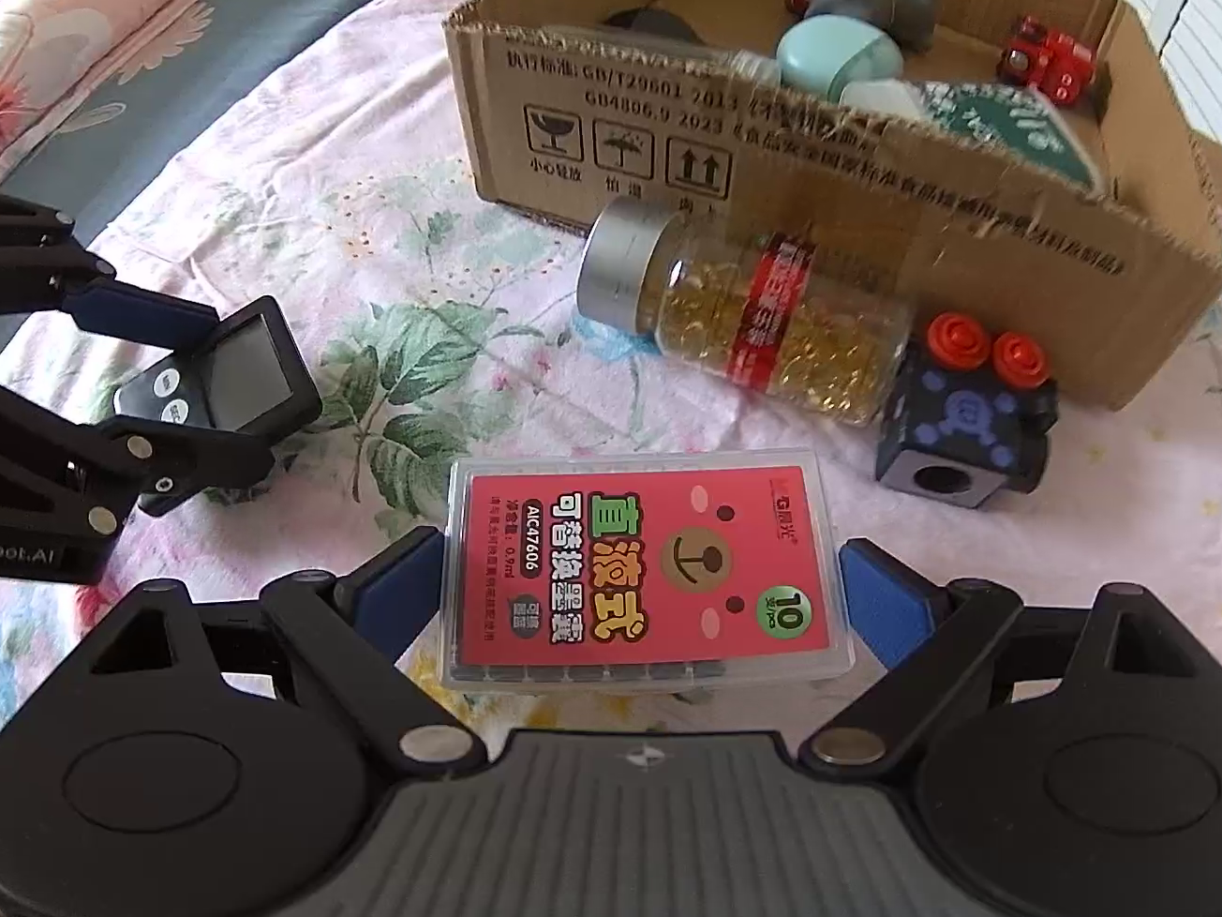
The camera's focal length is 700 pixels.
For a two-finger grasp, how wide is the jar at pixel x=749, y=310 in m?

The jar at pixel x=749, y=310 is roughly 0.041 metres across.

How far apart, point to point, are the jar at pixel x=749, y=310 and the cardboard box at pixel x=951, y=221 in m?

The segment joining the jar at pixel x=749, y=310 and the cardboard box at pixel x=951, y=221 has a length of 0.063 metres.

how long is the thing, the jar at pixel x=749, y=310
I need it in m.

The physical length of the jar at pixel x=749, y=310 comes to roughly 0.091 metres.

